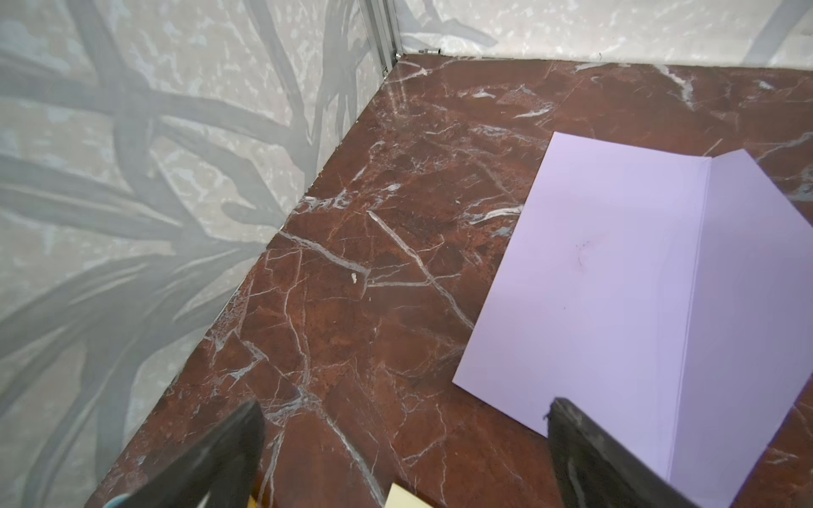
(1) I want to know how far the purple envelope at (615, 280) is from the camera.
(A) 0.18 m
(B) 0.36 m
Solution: (A) 0.18 m
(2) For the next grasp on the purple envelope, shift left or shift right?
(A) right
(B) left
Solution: (A) right
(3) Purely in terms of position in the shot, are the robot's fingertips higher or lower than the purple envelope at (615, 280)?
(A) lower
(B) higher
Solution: (A) lower
